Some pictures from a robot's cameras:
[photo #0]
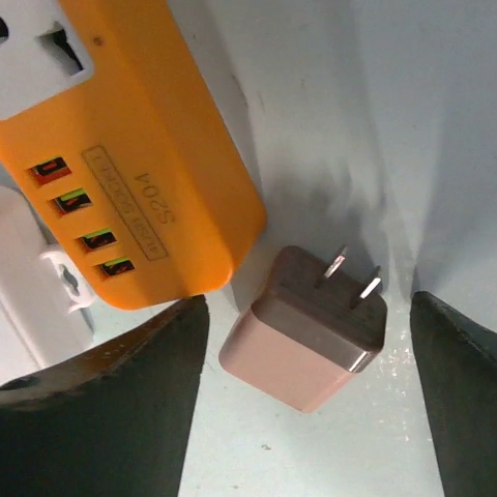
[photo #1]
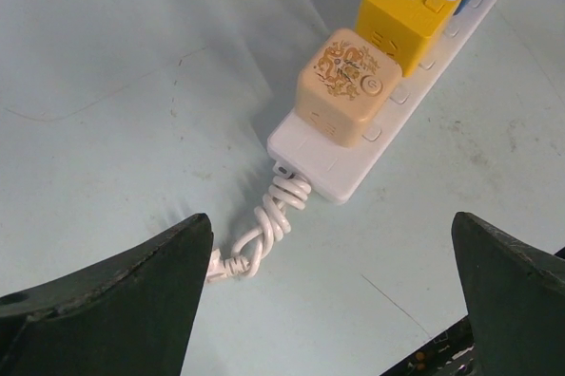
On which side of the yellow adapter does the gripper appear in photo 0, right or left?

right

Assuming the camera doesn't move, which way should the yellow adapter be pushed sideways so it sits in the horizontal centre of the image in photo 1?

left

